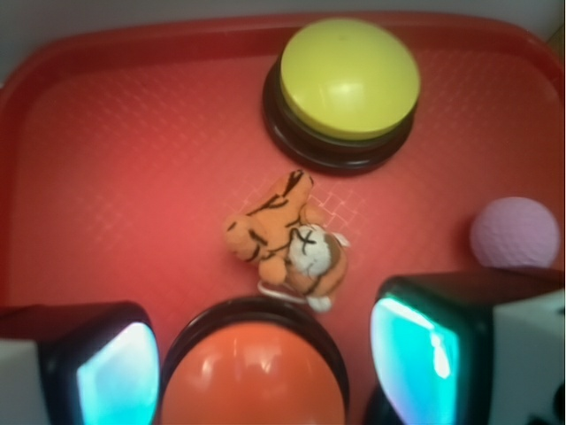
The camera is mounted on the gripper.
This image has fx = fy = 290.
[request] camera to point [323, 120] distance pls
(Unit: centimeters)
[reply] approx. 14.0 cm
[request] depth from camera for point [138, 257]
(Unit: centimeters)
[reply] approx. 15.0 cm
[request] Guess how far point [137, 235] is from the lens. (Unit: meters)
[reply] approx. 0.153 m
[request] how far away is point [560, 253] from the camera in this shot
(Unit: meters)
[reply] approx. 0.161 m
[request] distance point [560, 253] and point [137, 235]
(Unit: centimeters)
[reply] approx. 25.0 cm
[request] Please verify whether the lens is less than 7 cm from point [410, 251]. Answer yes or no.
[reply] no
